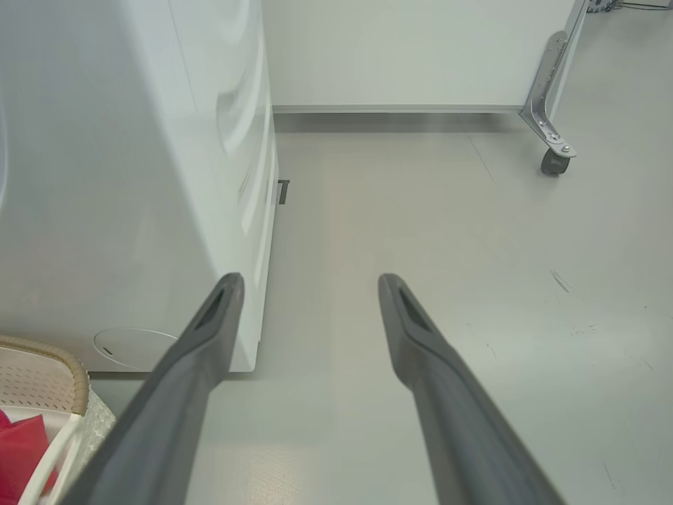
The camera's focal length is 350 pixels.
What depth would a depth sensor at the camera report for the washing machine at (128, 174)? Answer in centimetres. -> 19.8
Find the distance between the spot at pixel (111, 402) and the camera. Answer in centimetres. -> 37.0
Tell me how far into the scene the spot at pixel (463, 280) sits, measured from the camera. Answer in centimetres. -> 54.9
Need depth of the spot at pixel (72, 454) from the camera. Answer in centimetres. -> 22.5
